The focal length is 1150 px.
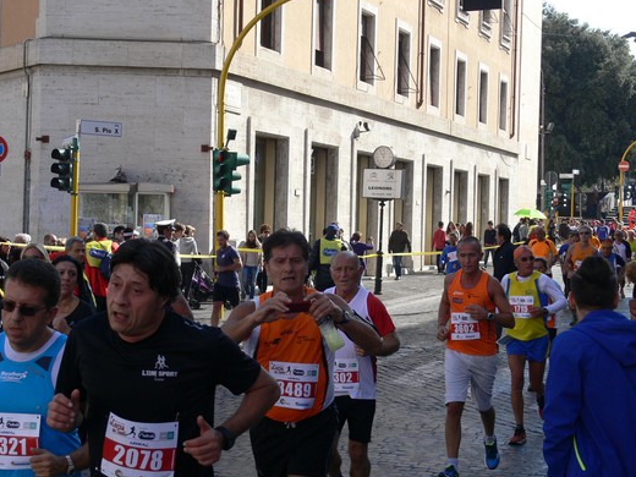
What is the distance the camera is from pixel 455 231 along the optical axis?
36.2 m

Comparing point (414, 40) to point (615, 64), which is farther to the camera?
point (615, 64)

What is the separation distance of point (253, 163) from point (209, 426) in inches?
913

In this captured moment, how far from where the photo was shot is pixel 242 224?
26107 mm

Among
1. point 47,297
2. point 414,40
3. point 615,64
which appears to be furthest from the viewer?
point 615,64

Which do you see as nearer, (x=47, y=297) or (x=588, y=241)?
(x=47, y=297)

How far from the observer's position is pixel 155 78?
25019 millimetres

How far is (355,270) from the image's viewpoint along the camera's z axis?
7.05 m

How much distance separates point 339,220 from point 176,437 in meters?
27.4

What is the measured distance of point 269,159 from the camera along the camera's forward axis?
92.9 ft

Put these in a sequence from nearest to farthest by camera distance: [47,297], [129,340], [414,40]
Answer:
[129,340] → [47,297] → [414,40]

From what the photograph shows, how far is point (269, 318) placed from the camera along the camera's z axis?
476 centimetres

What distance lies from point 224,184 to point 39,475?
16.6 meters

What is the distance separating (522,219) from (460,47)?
648 cm

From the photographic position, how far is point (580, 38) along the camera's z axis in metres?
66.6

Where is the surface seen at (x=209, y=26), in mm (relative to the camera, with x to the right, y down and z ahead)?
(-2373, -4652, 25101)

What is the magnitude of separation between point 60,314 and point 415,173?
3009cm

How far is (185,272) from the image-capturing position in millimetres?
21795

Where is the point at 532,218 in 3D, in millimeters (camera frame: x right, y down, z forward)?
(8098, -761, 43330)

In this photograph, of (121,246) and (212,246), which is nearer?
(121,246)

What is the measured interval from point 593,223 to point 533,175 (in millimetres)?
5129

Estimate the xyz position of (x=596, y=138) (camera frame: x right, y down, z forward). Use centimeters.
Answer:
(1570, -562, 6486)

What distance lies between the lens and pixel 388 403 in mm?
11839
